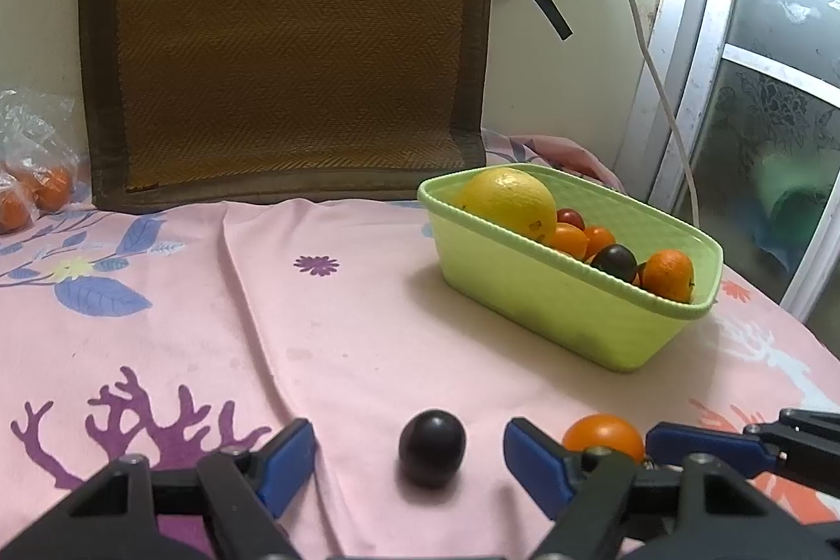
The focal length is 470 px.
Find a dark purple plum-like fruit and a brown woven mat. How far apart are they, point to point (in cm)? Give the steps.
Dark purple plum-like fruit: at (431, 447), depth ≈ 14.6 cm
Brown woven mat: at (285, 43), depth ≈ 33.7 cm
Offset across the image ≈ 29.7 cm
Depth offset = 33.7 − 14.6 = 19.1 cm
Straight-line distance = √(offset across the image² + depth offset²) = √(29.7² + 19.1²) = 35.3 cm
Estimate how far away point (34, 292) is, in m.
0.199
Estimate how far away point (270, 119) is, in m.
0.371
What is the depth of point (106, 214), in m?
0.290
